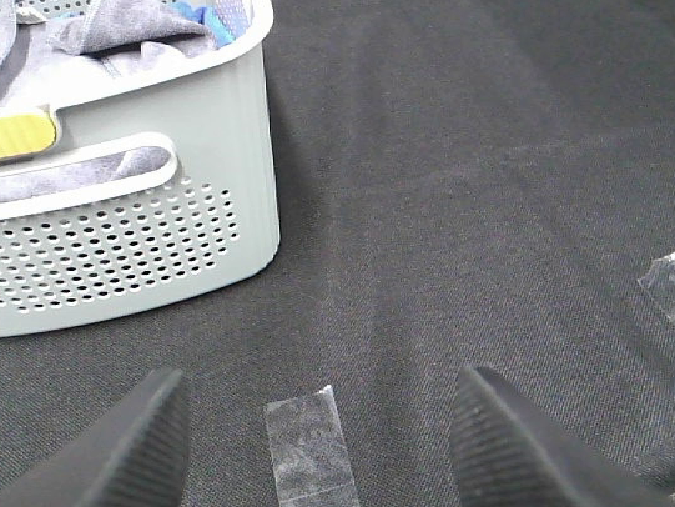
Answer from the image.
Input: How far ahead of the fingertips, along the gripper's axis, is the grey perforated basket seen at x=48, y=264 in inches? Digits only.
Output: 9.5
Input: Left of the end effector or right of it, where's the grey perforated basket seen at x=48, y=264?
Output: left
